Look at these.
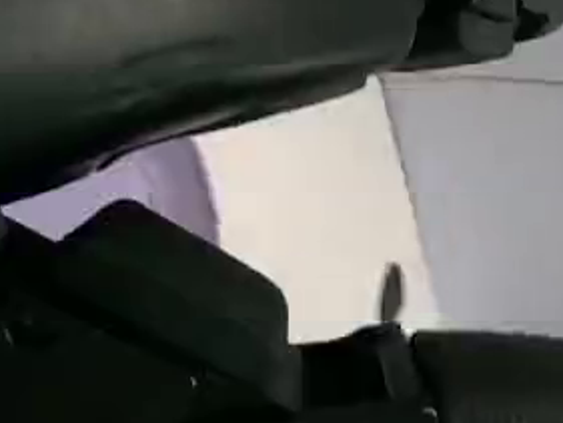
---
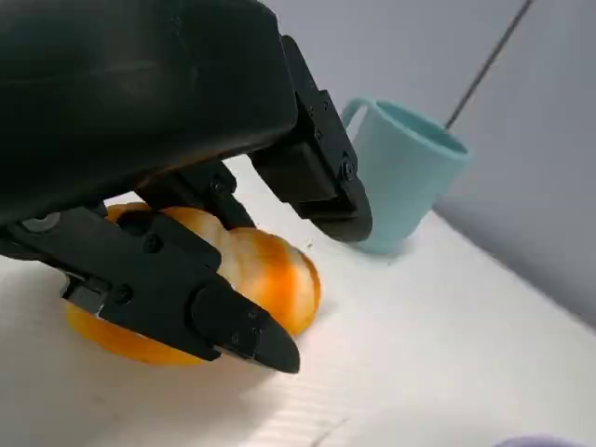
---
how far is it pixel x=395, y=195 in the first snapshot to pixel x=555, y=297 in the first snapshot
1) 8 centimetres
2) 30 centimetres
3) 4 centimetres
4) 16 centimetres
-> 4
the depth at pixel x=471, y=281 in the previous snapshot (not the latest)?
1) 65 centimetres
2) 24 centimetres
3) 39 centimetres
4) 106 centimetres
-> 1
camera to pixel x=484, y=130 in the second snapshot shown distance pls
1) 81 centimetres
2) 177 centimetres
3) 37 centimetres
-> 3
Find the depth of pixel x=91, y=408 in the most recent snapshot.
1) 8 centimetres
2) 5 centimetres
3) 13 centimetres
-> 3
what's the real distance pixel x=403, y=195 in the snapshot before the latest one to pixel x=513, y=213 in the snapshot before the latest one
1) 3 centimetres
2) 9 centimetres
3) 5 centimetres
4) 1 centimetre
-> 2
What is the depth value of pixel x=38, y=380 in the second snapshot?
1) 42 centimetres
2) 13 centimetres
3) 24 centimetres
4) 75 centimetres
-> 2
